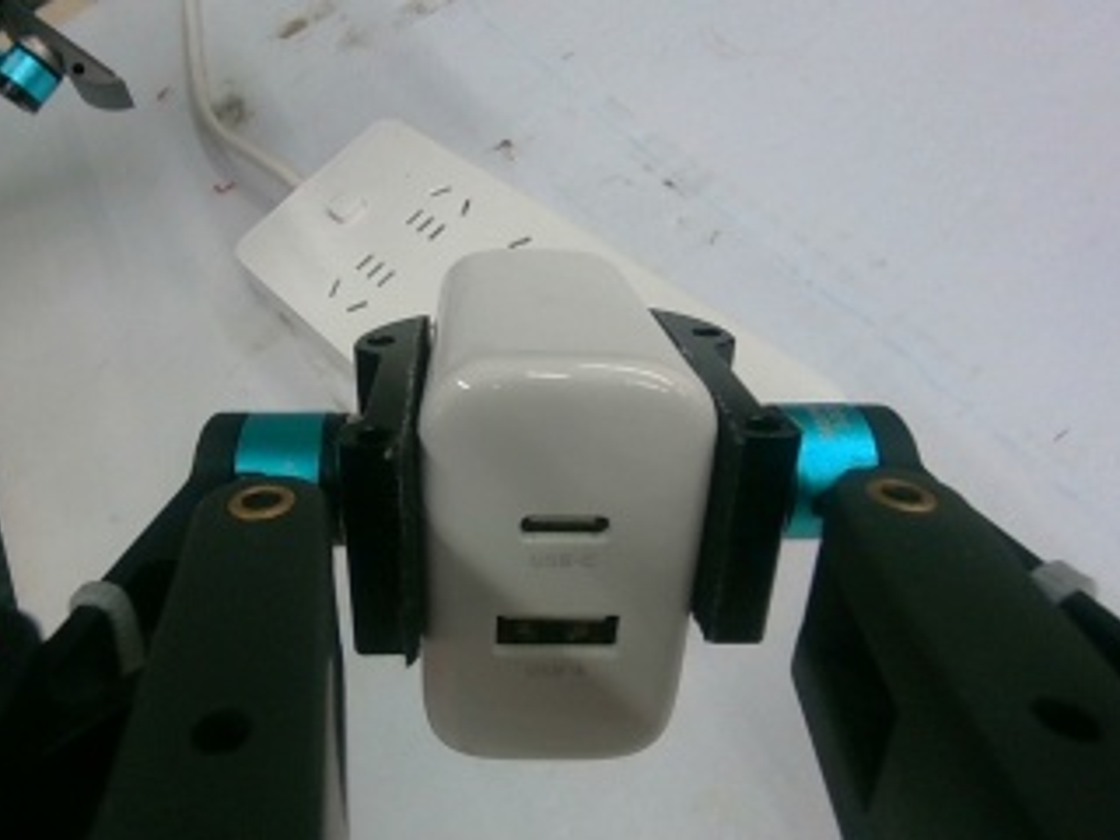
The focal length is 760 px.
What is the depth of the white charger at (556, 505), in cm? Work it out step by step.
Physical size ≈ 3.2 cm
Opposite edges: (425, 505), (701, 505)
Size in pixels = 701 - 425 = 276 px
Distance = focal length * physical size / size in pixels = 760 * 3.2 / 276 = 8.8 cm
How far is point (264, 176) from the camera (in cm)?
35.4
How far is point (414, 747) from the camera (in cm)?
22.2
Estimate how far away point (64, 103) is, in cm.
42.9
